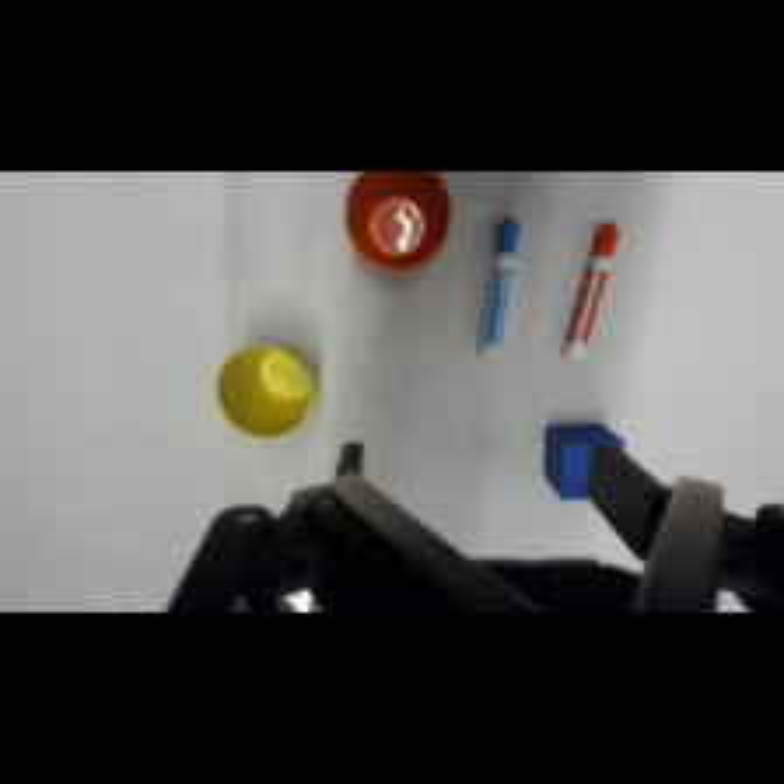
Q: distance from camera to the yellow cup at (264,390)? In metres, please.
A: About 0.418 m.
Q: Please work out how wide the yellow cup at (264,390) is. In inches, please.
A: Roughly 3.7 in.
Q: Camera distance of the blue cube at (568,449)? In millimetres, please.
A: It's roughly 382 mm from the lens.
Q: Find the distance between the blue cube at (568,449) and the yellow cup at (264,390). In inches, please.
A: Roughly 11.5 in in a straight line.
